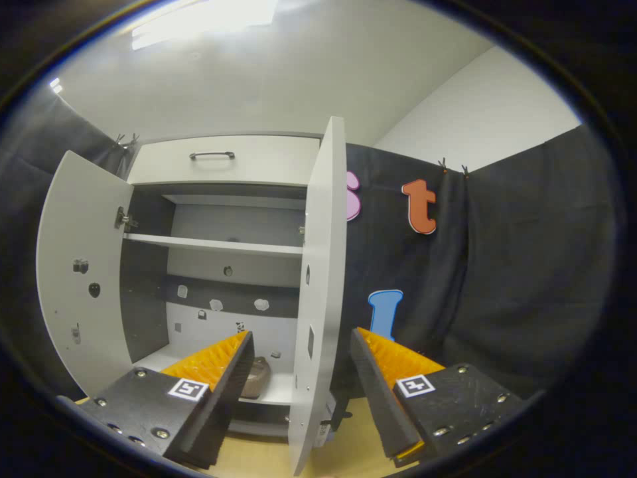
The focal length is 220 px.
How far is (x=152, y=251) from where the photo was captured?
531mm

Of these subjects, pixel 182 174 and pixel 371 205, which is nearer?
pixel 182 174

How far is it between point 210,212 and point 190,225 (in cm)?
9.5

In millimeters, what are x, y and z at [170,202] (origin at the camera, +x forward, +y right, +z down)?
(617, -523, -152)

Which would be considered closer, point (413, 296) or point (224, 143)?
point (224, 143)

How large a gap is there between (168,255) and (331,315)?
0.72 m

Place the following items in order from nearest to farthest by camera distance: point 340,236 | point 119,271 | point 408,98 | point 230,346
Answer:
point 230,346 < point 340,236 < point 119,271 < point 408,98

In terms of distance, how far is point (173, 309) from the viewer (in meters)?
0.60

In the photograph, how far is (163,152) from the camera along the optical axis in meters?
0.41

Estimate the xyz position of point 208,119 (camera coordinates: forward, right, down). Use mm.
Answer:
(1731, -1156, -1495)

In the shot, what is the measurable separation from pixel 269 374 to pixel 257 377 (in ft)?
0.30

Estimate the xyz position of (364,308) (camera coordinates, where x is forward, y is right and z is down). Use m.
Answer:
(0.720, 0.171, 0.282)

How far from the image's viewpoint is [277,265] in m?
0.69

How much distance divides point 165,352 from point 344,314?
2.220 ft

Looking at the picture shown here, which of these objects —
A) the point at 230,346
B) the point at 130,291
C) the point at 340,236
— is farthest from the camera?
the point at 130,291

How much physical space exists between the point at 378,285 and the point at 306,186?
19.59 inches

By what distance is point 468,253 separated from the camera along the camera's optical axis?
796 mm

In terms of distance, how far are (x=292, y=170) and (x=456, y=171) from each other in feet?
3.24

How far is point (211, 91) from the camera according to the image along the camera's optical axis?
1.32 metres

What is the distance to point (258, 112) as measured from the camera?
1784mm

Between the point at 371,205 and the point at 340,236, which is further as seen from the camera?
the point at 371,205

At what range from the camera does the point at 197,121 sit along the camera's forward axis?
173.6cm

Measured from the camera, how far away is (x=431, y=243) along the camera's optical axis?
0.80 meters
